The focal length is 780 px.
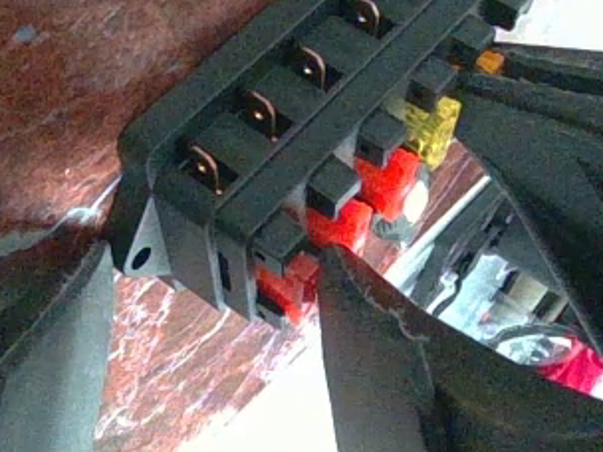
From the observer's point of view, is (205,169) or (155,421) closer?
(205,169)

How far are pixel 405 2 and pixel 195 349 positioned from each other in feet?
0.386

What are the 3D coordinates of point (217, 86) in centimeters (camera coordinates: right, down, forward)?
(-1.5, -2.5, 13.5)

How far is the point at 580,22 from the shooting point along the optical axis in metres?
0.423

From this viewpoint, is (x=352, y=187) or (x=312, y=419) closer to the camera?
(x=352, y=187)

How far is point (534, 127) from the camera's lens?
0.152 meters

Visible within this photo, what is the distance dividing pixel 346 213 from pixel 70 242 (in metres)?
0.051

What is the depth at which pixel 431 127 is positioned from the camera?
6.28 inches

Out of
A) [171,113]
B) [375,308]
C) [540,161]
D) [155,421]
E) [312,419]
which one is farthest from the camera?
[312,419]

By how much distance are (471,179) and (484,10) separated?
0.890ft

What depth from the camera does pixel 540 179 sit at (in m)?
0.162

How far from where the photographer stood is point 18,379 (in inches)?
3.28

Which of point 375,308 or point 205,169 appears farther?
point 205,169

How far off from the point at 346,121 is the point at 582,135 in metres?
0.043

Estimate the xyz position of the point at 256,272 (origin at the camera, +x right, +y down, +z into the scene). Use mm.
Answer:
(-8, 8, 140)

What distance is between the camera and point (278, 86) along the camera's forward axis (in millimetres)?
141

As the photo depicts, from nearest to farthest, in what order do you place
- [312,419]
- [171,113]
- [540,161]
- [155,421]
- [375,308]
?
[375,308] < [171,113] < [540,161] < [155,421] < [312,419]

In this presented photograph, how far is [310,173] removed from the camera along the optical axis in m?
0.136

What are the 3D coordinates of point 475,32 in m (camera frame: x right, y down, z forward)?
(0.035, -0.039, 0.158)

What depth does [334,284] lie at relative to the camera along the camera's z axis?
5.17 inches

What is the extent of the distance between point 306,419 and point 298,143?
31.7cm

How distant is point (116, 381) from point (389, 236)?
0.118 m

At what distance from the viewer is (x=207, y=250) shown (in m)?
0.137
